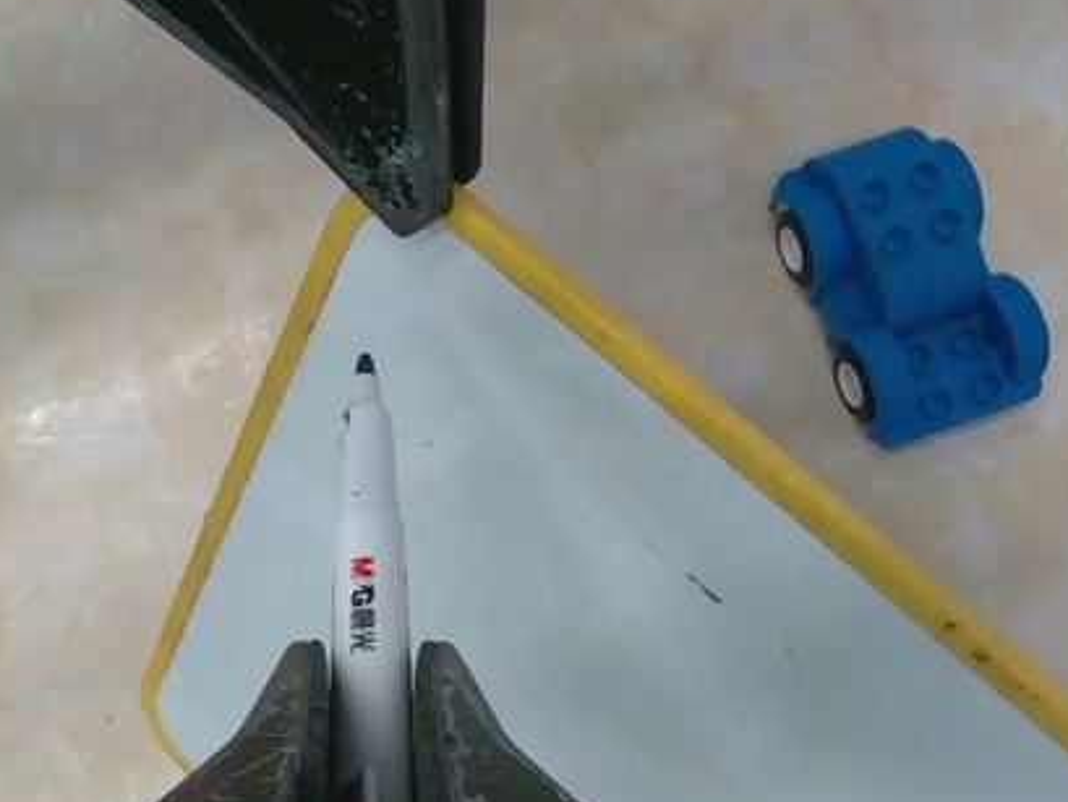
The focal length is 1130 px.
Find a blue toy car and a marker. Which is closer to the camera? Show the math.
Blue toy car: at (938, 333), depth ~ 34.8 cm
Marker: at (369, 643), depth ~ 13.5 cm
Depths: 13.5 < 34.8
Closer to the camera: marker
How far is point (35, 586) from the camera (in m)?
0.377
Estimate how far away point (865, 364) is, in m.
0.338
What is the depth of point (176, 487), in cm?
38.0
